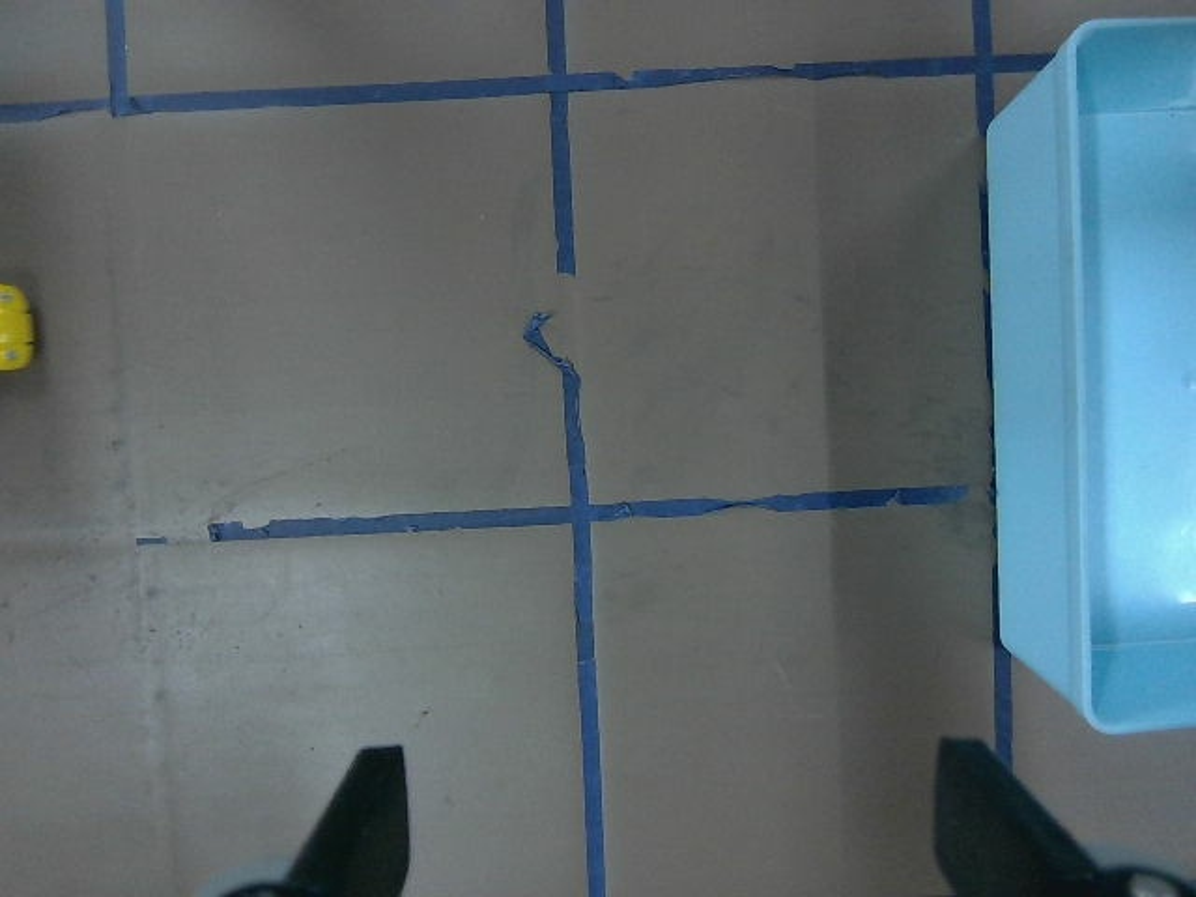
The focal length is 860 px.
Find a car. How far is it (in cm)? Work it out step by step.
Position in the image: (14, 307)
Opposite edges: (17, 288), (17, 369)
Size in the image = 369 − 288 = 81 px
True size ≈ 4.5 cm
Depth = focal length × true size ÷ size in the image = 860 × 4.5 ÷ 81 = 47.8 cm
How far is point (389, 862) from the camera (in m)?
0.134
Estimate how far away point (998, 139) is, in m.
0.463
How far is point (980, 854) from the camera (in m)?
0.128
